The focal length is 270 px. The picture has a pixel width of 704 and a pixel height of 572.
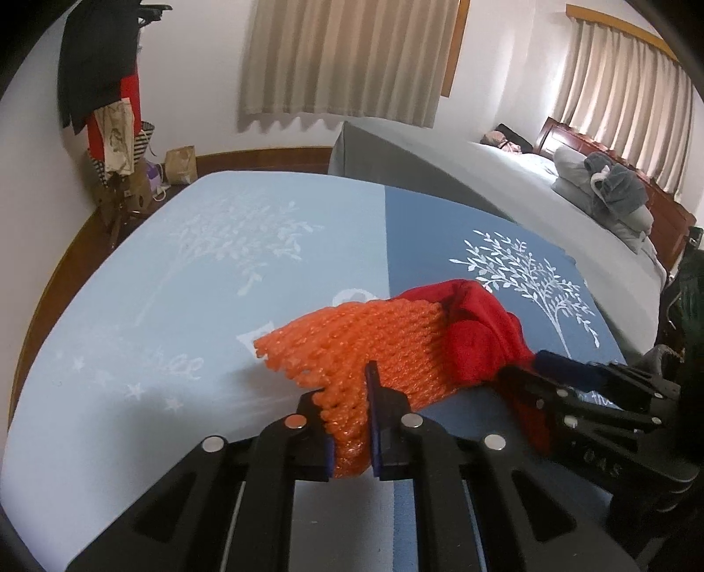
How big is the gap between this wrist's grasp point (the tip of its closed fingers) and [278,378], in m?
0.042

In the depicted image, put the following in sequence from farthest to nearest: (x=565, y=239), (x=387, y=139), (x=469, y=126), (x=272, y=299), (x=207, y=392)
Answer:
1. (x=469, y=126)
2. (x=387, y=139)
3. (x=565, y=239)
4. (x=272, y=299)
5. (x=207, y=392)

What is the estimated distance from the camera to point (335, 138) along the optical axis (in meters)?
1.800

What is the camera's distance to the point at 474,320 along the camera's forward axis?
0.479 feet

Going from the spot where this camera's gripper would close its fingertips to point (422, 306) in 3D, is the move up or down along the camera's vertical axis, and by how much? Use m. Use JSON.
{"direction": "up", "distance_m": 0.031}

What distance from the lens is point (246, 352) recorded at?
14.7 centimetres

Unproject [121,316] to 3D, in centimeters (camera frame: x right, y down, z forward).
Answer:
(-16.6, 1.2, 14.2)

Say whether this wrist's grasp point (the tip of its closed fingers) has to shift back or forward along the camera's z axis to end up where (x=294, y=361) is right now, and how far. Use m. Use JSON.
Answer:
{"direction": "back", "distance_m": 0.031}

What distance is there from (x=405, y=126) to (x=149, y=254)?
1.458 metres

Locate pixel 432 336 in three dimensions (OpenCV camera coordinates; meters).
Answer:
(0.046, 0.021, 0.147)

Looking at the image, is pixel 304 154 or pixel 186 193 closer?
pixel 186 193

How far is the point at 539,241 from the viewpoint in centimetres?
34.6

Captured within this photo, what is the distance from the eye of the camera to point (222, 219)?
0.800 feet

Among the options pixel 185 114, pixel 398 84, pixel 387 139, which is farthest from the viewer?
pixel 398 84

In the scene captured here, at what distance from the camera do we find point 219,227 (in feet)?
0.765

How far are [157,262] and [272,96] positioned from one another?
5.782 ft

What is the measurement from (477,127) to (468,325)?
293.9cm

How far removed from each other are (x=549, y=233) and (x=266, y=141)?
182.6 centimetres

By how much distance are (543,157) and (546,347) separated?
9.152 feet

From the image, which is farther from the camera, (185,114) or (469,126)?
(469,126)

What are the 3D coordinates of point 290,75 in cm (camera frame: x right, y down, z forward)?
(-40.0, -146.0, 127.2)

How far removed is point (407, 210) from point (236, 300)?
229mm

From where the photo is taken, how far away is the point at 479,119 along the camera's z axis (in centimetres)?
206.5

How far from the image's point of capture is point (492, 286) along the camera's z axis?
0.758 feet

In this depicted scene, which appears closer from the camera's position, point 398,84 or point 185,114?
point 185,114

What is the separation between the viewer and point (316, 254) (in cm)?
22.3

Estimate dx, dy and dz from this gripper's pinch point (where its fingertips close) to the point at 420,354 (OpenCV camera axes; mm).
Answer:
(37, -6, 6)
